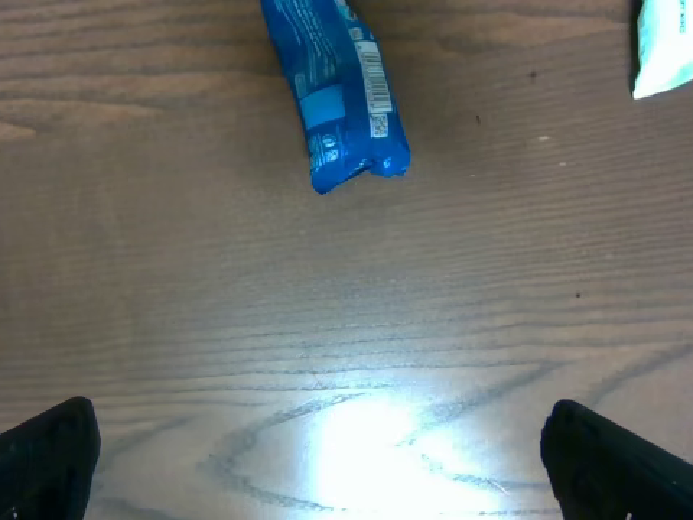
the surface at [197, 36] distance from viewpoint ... 26.3 cm
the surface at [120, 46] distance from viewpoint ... 26.2 cm
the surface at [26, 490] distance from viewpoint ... 7.4 cm
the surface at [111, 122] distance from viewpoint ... 26.5 cm
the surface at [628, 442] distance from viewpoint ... 7.7 cm
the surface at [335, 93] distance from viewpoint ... 23.2 cm
